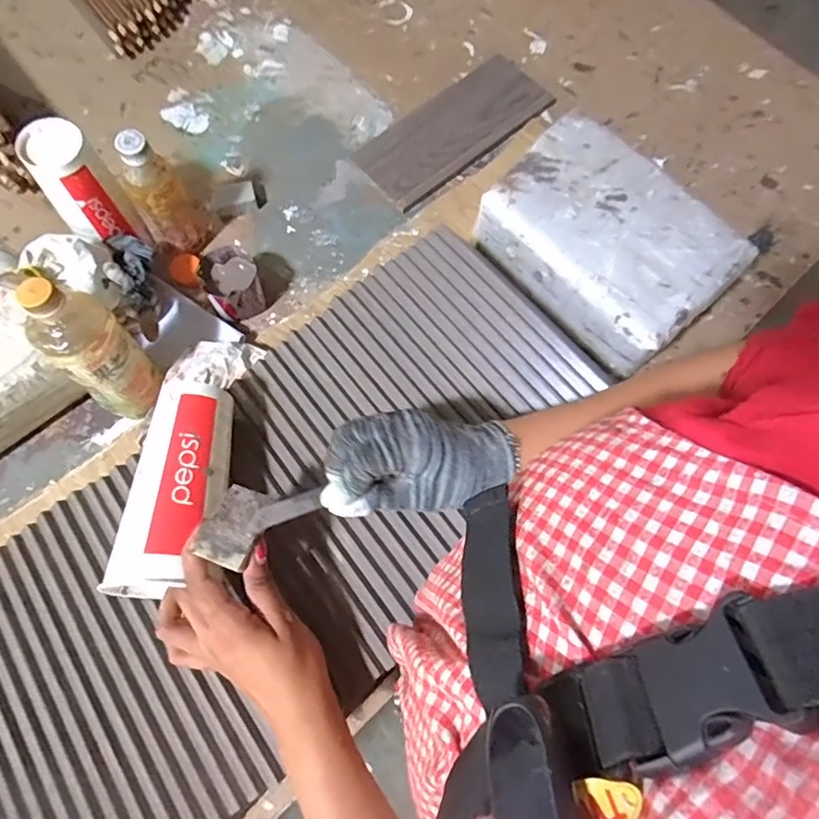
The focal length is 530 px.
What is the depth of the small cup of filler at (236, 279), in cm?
64.8
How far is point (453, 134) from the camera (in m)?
0.758
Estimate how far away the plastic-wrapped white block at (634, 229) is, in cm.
65.1
